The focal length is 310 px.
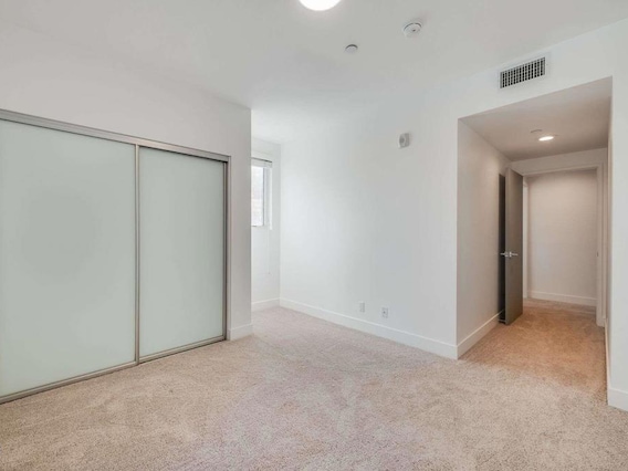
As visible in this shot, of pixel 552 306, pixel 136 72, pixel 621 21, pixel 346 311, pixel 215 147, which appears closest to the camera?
pixel 621 21

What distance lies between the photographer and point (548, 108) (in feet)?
8.95

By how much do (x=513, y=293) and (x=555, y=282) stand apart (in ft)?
6.50

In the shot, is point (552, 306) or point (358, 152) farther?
point (552, 306)

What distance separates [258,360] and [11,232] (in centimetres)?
215

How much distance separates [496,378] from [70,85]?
413cm

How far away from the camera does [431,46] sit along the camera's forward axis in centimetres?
241

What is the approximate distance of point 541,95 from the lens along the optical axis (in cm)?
248

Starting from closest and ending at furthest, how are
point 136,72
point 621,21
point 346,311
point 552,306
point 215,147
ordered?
point 621,21 → point 136,72 → point 215,147 → point 346,311 → point 552,306

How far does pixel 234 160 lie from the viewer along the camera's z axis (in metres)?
3.44

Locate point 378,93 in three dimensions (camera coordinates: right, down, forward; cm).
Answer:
(68, -150, 327)

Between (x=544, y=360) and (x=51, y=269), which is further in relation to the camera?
(x=544, y=360)

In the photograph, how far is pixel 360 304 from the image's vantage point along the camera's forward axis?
3823mm

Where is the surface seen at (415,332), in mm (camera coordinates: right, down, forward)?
(1066, 1025, 3289)

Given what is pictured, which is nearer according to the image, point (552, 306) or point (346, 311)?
point (346, 311)

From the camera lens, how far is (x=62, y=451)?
1.65 meters

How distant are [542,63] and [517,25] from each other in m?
0.47

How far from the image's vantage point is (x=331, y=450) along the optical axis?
170cm

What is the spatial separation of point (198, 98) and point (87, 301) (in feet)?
6.99

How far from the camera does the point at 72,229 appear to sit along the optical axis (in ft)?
7.82

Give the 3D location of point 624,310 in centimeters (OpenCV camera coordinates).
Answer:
(210, 51, 214)

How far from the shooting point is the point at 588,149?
4230 millimetres

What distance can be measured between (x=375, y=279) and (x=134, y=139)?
285 centimetres
